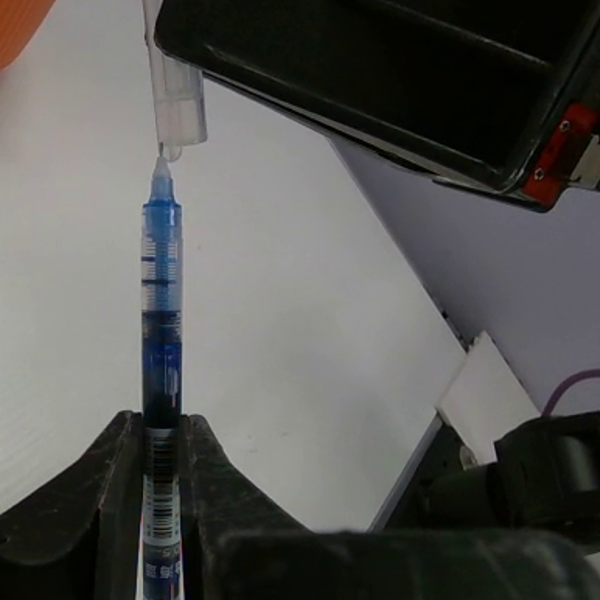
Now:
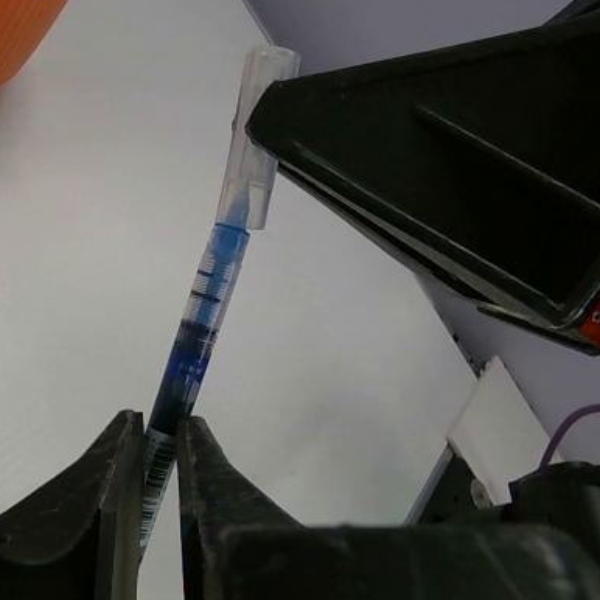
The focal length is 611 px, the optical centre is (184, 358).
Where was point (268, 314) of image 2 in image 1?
[259, 287]
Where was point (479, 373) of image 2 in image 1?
[468, 348]
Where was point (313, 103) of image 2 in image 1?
moved
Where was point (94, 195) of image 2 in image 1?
[91, 173]
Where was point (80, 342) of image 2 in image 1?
[80, 309]
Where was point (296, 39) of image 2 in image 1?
hidden
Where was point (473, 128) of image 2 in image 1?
moved
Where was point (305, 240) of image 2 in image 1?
[295, 218]
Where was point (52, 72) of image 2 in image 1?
[49, 58]
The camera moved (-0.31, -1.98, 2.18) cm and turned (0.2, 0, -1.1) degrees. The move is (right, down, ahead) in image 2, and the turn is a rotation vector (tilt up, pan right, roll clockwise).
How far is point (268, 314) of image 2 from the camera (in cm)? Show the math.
Match in image 1: (259, 287)
Lens distortion: small
Without the rotation = (259, 287) rotated by (-0.2, 0, 1.1) degrees = (260, 291)
Disparity in y = 291 - 314 = -23 px
Pixels from centre = 291 - 358 = -67 px
Depth = (focal length * move down - pixels from centre * move ahead) / disparity = (611 * (-1.98) - (-67) * 2.18) / (-23) = (-1209.78 - (-146.06)) / (-23) = -1063.72 / (-23) = 46.2 cm
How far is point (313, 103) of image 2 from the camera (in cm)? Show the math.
Match in image 1: it moved, so can't triangulate
Depth by eye: about 13.0 cm
